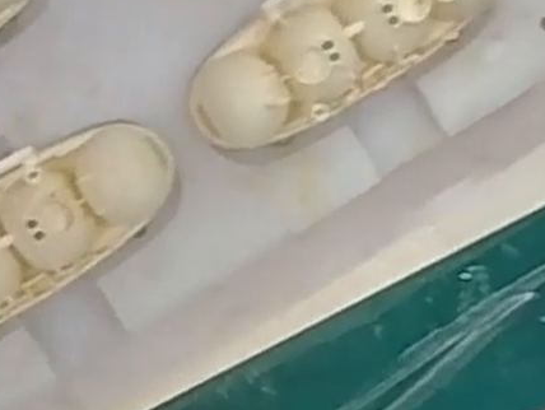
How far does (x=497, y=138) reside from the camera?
0.736ft

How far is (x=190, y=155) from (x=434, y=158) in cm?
5.8

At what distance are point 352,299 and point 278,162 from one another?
1.65 inches

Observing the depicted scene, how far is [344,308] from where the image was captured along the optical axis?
226 mm

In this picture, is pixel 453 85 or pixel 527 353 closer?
pixel 453 85

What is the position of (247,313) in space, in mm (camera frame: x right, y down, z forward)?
(-5, 24, 222)

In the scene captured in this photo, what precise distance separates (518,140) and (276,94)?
66 mm

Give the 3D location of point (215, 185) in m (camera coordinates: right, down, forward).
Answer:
(-0.011, -0.004, 0.200)

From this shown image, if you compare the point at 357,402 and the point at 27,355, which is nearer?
the point at 27,355

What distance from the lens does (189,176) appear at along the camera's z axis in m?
0.199

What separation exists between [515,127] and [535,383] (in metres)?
0.058

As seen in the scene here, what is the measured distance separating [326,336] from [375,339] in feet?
0.036

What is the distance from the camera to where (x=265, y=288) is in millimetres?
223

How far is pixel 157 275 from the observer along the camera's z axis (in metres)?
0.199

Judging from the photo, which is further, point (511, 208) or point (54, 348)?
point (511, 208)

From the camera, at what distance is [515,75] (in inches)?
8.02

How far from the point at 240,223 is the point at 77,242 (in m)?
0.032

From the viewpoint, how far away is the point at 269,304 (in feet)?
0.733

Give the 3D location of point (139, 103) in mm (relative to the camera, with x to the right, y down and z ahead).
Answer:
(-26, -20, 197)

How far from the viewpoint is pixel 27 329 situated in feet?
0.655

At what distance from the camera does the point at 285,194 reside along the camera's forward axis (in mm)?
202
